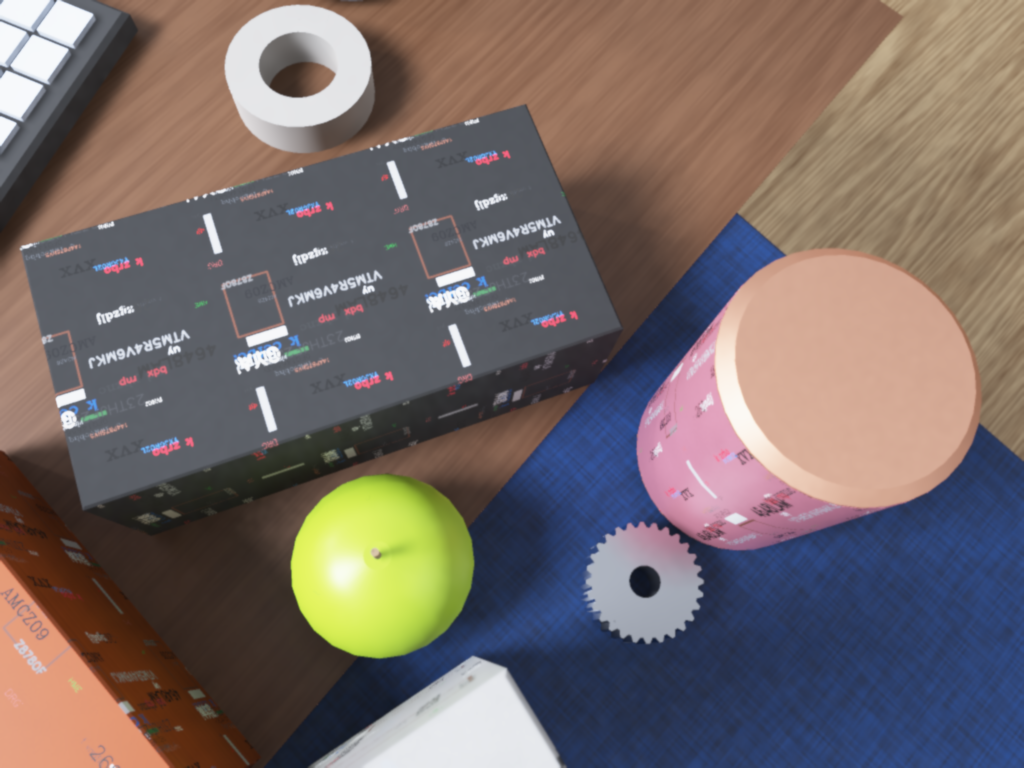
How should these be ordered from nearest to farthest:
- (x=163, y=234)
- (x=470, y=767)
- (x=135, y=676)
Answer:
(x=470, y=767) < (x=135, y=676) < (x=163, y=234)

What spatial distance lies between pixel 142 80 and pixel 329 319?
6.79 inches

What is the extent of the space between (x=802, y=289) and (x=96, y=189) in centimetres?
27.7

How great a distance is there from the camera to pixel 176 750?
8.93 inches

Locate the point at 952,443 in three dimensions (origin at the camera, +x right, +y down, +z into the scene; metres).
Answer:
(0.116, 0.016, 0.224)

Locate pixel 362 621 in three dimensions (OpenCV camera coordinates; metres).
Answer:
(-0.045, 0.072, 0.257)

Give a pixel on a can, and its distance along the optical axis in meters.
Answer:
(811, 403), 0.225 meters

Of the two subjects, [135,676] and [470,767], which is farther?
[135,676]

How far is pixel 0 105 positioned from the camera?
0.34m

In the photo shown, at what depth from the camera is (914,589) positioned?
32.3cm

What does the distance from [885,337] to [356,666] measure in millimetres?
204

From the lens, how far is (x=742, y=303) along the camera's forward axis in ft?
0.77

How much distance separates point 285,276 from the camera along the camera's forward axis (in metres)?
0.28

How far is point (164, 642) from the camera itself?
29.7 centimetres

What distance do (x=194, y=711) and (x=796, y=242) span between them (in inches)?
41.72

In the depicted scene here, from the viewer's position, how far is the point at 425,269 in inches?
11.00

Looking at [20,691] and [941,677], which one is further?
[941,677]

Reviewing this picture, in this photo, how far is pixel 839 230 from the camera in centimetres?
117.1
